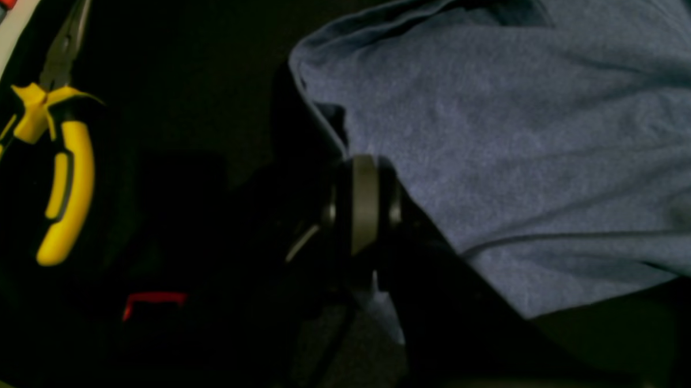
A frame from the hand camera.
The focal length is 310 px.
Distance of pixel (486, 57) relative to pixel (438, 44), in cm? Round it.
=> It's about 3 centimeters.
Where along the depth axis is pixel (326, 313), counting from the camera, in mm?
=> Estimated at 169 millimeters.
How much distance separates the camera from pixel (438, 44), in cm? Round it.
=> It's roughly 20 centimeters from the lens.
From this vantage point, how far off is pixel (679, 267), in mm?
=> I'd estimate 181 millimeters.
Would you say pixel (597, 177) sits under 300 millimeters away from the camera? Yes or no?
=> Yes
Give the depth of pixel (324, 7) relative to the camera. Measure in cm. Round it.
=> Maybe 21 centimeters.
